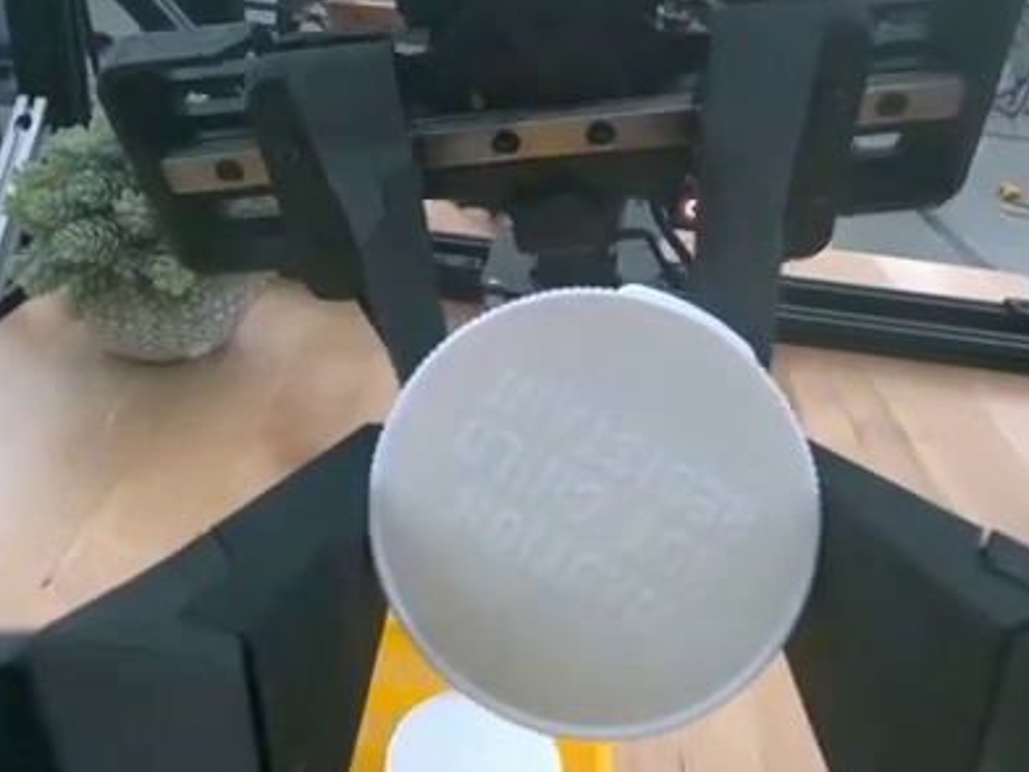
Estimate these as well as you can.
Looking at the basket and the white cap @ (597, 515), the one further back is the basket.
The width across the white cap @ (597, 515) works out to 44 millimetres.
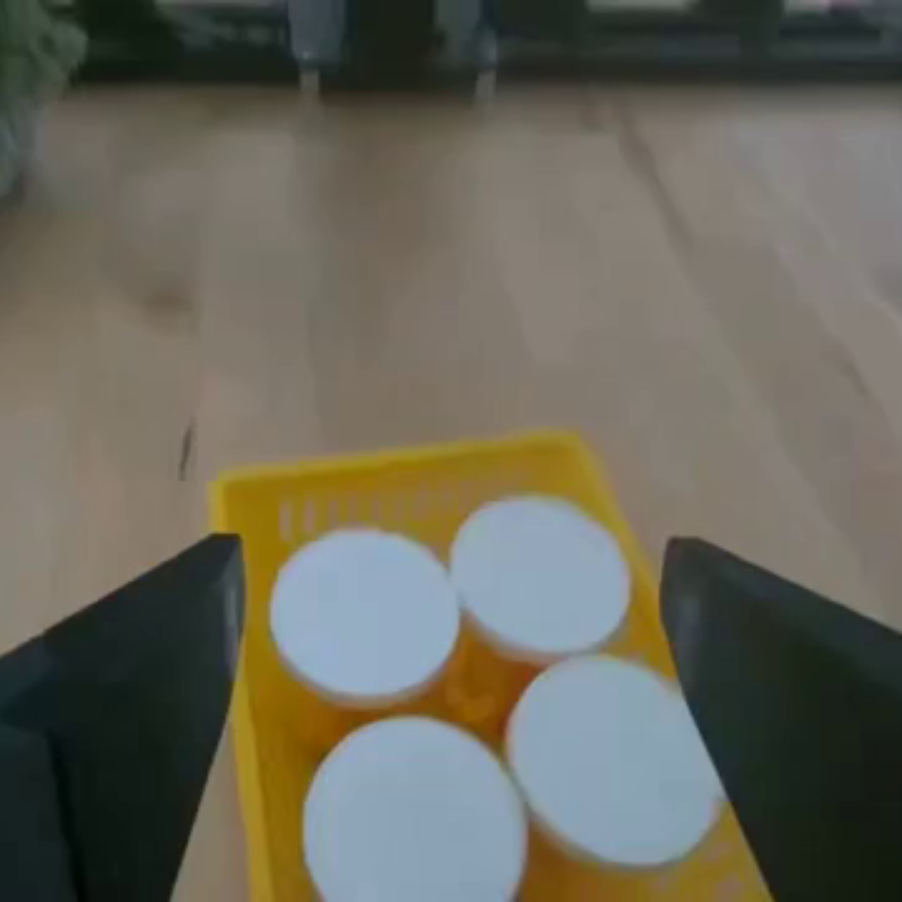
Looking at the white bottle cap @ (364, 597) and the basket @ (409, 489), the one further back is the basket.
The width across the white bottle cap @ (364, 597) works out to 44 millimetres.
